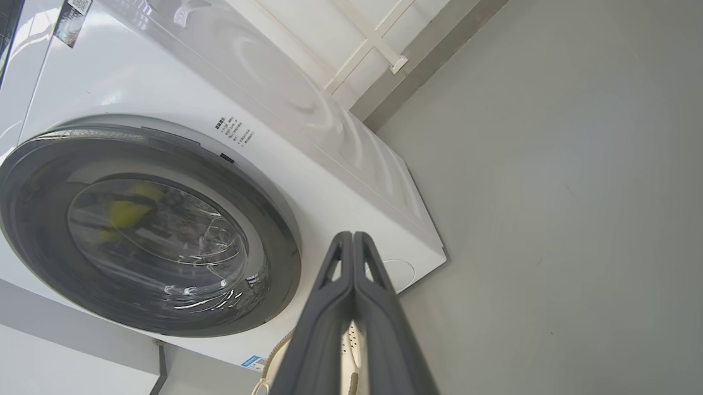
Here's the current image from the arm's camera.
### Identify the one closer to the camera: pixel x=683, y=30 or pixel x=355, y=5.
pixel x=683, y=30

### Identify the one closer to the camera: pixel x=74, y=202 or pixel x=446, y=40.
pixel x=74, y=202

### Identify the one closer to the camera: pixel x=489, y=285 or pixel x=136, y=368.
pixel x=489, y=285

